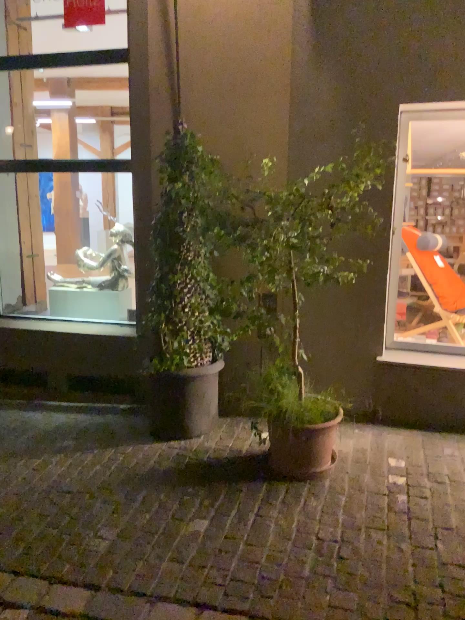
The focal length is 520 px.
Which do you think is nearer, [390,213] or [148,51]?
[390,213]

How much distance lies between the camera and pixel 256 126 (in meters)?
3.76

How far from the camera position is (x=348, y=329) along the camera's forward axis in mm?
3836

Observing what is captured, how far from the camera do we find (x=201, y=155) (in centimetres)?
346

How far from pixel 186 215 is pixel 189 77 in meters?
1.18

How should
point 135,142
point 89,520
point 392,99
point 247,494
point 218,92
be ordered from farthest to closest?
point 135,142 > point 218,92 > point 392,99 > point 247,494 > point 89,520

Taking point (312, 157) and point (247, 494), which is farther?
point (312, 157)

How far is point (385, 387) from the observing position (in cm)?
377

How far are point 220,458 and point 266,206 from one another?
1.55 m

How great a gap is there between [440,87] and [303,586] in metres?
3.09

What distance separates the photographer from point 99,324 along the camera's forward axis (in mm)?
4496

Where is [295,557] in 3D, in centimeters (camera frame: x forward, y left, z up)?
(237, -29, -117)

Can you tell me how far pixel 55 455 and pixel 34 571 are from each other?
111cm

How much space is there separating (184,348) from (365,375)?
1385mm

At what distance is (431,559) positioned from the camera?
235 cm

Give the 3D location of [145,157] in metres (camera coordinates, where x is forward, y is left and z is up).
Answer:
(4.01, 0.67, 1.13)

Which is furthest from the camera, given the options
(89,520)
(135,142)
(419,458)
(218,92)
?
(135,142)

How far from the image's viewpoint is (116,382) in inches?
178

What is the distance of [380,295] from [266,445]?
140 cm

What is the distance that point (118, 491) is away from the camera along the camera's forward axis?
2.95 m

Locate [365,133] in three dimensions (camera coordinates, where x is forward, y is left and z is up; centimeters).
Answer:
(356, -93, 117)

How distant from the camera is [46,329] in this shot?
446cm

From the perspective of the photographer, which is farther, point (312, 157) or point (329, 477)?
point (312, 157)
